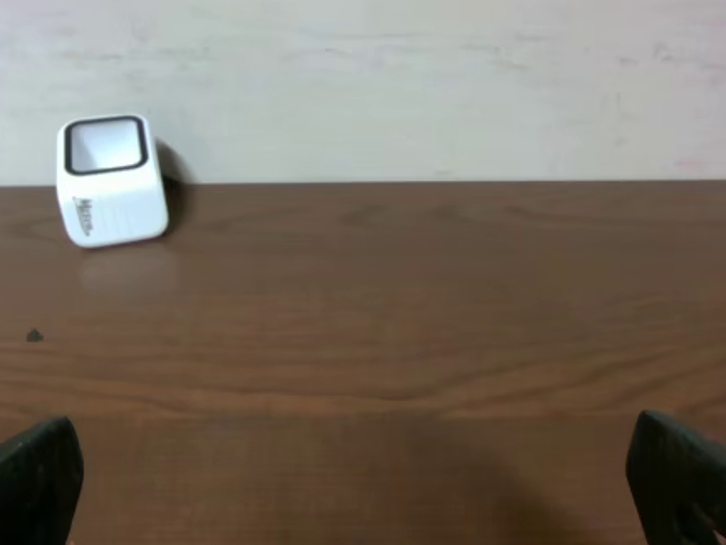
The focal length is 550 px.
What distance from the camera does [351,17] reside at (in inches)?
20.77

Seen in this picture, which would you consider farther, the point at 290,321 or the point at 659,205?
the point at 659,205

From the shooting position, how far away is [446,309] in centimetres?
40.8

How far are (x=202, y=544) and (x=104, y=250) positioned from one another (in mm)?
316

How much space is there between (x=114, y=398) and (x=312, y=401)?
0.400 feet

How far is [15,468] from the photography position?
0.076m

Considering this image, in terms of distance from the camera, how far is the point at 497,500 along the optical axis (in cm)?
27.2

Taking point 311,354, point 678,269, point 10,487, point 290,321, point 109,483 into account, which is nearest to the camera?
point 10,487

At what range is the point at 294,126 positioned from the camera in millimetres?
583

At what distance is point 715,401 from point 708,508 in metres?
0.303

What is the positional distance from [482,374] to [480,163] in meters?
0.324

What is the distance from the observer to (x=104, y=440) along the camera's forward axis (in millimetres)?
302

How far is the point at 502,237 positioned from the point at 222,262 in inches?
9.94

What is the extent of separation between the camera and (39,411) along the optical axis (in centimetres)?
32.0

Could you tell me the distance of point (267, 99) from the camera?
1.861 feet

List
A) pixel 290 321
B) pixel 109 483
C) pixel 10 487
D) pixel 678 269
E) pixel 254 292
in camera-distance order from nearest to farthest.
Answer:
pixel 10 487 < pixel 109 483 < pixel 290 321 < pixel 254 292 < pixel 678 269

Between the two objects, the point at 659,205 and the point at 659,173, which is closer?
the point at 659,205

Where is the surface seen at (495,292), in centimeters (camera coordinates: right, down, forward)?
(10.3, 1.5, 42.7)

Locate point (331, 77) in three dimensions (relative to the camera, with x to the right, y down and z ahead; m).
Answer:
(-0.033, -0.201, 0.557)

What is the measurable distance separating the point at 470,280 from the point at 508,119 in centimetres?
23.1

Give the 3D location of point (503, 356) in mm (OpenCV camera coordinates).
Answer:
(93, 55, 364)

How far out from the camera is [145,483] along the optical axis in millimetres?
279

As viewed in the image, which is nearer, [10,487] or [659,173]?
[10,487]
